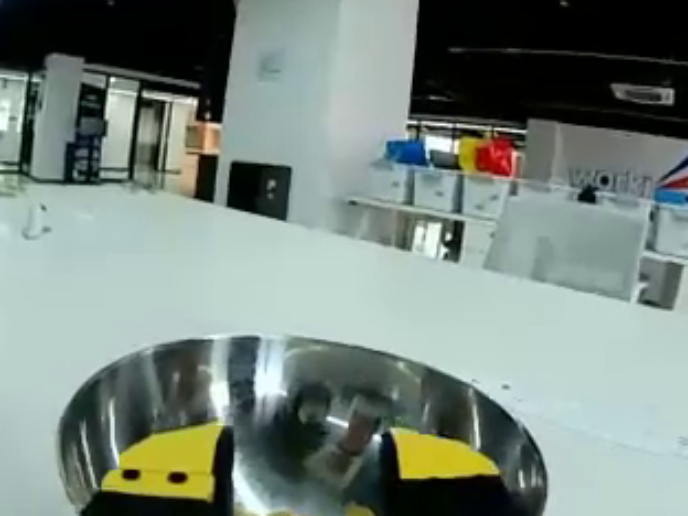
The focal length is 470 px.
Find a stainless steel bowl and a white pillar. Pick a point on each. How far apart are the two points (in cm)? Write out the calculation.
Stainless steel bowl: at (309, 404), depth: about 23.4 cm
White pillar: at (325, 29), depth: about 294.0 cm
Gap across the image: about 130.4 cm
Depth gap = 294.0 - 23.4 = 270.6 cm
Total distance = sqrt(gap across the image^2 + depth gap^2) = sqrt(130.4^2 + 270.6^2) = 300.4 cm
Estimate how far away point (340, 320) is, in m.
0.580
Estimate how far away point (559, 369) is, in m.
0.452
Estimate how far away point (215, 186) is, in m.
3.711
